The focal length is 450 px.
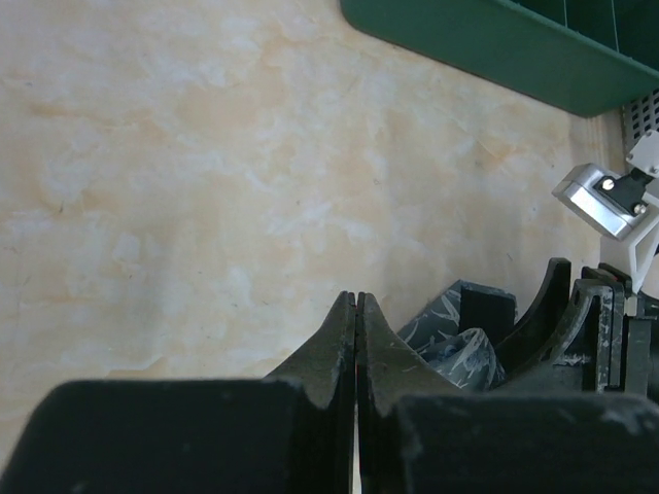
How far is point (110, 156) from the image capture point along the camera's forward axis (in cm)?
27.0

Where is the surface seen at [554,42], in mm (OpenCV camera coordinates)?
(174, -158, 331)

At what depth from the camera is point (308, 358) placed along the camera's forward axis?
0.309 ft

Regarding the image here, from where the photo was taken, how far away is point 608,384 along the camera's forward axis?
207mm

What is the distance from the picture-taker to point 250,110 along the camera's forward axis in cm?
30.8

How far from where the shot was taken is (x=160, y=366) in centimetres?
25.2

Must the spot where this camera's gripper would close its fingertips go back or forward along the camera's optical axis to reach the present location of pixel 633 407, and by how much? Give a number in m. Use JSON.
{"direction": "back", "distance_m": 0.115}

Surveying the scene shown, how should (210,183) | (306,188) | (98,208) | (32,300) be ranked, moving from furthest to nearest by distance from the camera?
(306,188)
(210,183)
(98,208)
(32,300)

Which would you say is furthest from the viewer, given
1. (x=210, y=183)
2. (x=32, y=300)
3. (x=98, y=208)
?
(x=210, y=183)

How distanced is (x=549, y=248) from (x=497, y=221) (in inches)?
2.25

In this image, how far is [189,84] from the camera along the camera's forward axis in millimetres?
298

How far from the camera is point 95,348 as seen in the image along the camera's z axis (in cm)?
24.4

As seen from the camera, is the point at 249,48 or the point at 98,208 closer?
the point at 98,208

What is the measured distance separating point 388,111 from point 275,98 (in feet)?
0.30

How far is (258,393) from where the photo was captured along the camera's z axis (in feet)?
0.12

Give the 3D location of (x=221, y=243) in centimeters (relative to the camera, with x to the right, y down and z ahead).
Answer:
(-6.6, -0.2, 28.0)

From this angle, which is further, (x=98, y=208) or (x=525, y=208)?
(x=525, y=208)

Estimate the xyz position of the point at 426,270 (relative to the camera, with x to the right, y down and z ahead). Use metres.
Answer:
(0.072, 0.017, 0.326)

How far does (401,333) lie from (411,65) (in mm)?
222

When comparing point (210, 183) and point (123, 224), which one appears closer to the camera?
point (123, 224)

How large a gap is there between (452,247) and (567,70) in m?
0.18

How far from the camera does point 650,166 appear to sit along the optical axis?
212 mm

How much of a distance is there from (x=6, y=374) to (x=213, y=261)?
0.378 ft

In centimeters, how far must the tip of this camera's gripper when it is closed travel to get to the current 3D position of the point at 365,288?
15.8

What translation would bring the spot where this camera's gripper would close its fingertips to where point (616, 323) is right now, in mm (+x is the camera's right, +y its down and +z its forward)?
(130, 18, 57)

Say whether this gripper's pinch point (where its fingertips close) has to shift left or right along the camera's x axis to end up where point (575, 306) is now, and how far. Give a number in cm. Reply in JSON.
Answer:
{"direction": "right", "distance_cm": 11.3}

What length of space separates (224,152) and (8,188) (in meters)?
0.12
